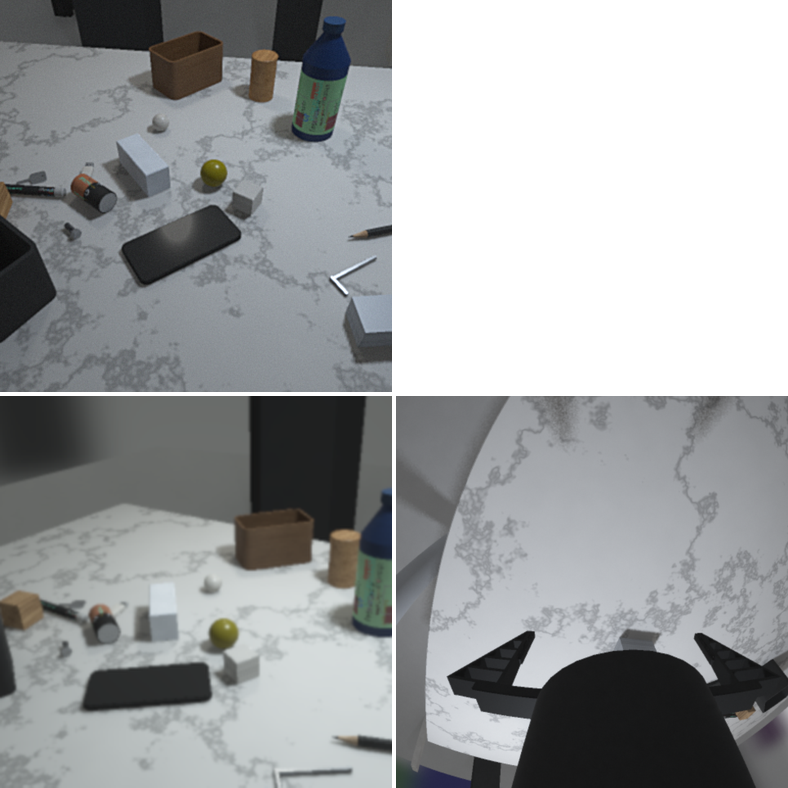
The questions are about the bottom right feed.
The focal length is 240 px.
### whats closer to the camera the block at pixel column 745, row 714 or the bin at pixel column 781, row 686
the bin

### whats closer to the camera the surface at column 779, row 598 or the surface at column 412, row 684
the surface at column 779, row 598

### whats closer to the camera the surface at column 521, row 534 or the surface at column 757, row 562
the surface at column 521, row 534

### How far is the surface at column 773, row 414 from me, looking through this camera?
18.6 centimeters

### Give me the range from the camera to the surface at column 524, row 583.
27.9 centimeters

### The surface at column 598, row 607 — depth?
30.9 centimeters

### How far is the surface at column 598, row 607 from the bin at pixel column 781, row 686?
47.5 centimeters

